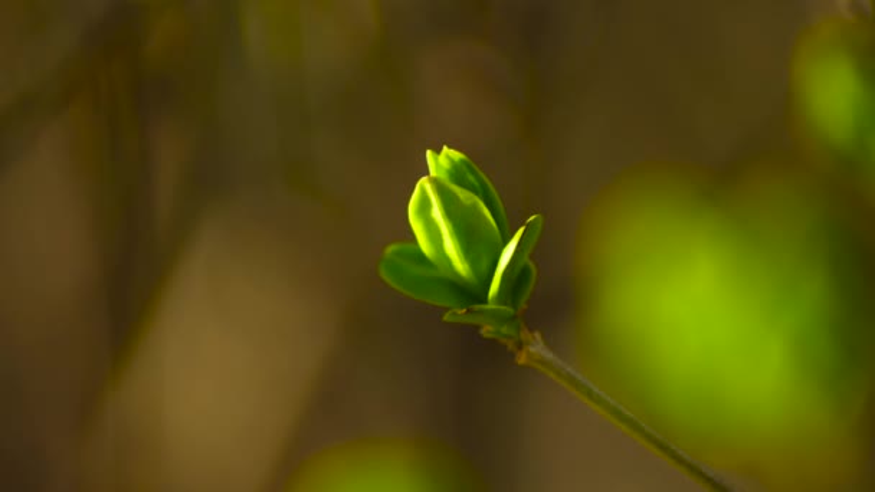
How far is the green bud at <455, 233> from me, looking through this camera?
approximately 5.2 in
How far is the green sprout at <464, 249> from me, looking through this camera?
approximately 5.2 in
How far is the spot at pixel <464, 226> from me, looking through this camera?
approximately 5.2 in
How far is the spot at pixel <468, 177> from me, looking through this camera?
approximately 5.6 in
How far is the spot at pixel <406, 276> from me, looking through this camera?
approximately 5.4 in
